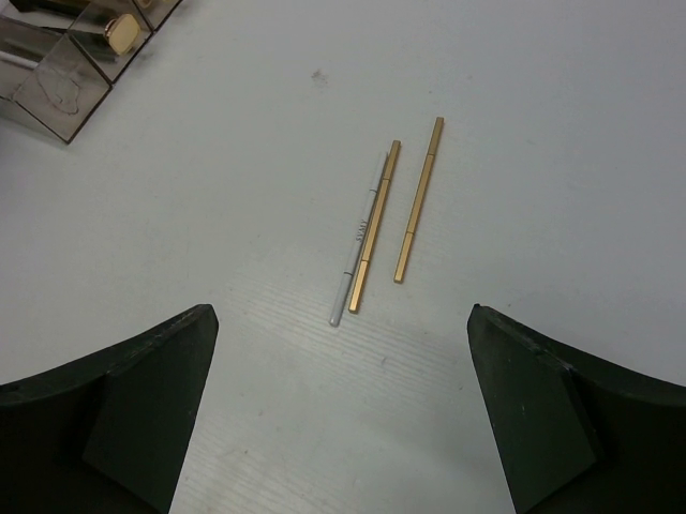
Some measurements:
Scanning upward from the bottom edge of the image, which of the slim gold stick at [427, 170] or the slim white stick at [354, 259] do you hit first?
1. the slim gold stick 2. the slim white stick
Answer: 2
If pixels are streamed from the bottom row upward, does the slim white stick at [354, 259] arrive before the slim gold stick at [427, 170]?
1. yes 2. no
Answer: 1
